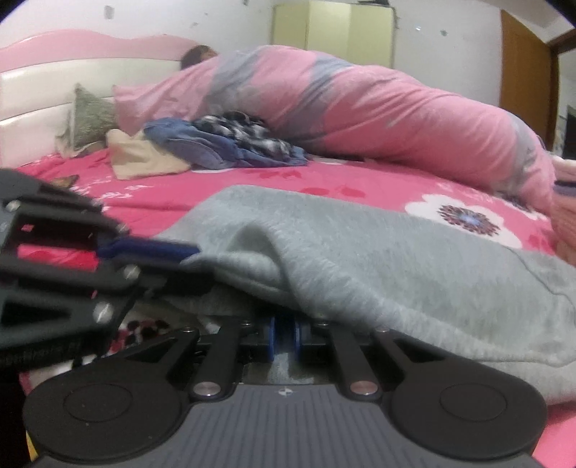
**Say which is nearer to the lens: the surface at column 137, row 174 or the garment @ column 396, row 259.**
That would be the garment @ column 396, row 259.

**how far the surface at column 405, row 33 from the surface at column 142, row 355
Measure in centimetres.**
I get 289.1 cm.

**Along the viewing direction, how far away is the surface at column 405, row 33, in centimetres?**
174.2 cm from the camera.

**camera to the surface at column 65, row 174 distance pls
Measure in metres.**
0.509 m or so.

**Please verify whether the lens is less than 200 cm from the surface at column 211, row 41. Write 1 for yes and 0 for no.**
1

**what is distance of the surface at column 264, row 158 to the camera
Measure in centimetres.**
60.7 cm, roughly.

